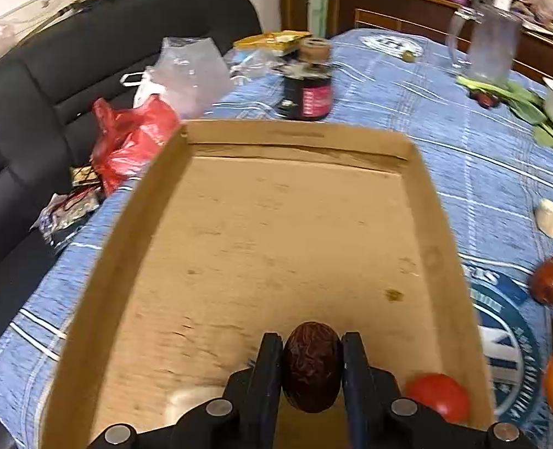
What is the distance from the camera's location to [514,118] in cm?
39.4

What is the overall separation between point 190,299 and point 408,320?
0.436 ft

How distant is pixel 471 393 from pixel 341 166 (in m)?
0.217

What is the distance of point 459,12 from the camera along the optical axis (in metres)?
0.392

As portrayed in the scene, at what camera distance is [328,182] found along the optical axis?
280 millimetres

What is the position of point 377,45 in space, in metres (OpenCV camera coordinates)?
(0.180, -0.343, 0.556)

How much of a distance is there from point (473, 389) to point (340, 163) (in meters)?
0.216

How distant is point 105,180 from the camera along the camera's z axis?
70.4 cm

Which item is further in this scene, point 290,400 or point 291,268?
point 291,268

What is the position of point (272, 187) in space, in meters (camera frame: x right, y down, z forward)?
(-0.003, -0.030, 0.273)

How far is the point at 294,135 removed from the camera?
285mm

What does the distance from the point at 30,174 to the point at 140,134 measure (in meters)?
0.403

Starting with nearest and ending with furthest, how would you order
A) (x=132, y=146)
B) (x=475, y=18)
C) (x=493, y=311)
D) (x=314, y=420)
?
(x=314, y=420)
(x=493, y=311)
(x=475, y=18)
(x=132, y=146)

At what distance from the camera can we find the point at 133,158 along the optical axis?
2.146 feet

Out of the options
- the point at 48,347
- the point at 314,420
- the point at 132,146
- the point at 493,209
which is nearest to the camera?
the point at 314,420

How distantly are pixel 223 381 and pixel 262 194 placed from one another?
150 mm

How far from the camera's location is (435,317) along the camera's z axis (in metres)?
0.187

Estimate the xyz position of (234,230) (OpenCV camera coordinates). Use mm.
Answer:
(-30, 4, 239)

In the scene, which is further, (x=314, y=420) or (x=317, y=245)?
(x=317, y=245)

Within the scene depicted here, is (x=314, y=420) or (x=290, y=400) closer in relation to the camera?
(x=290, y=400)

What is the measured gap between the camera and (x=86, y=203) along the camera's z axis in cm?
75.9

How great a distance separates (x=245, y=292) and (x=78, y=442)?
5.27 inches

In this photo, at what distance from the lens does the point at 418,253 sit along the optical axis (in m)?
0.226
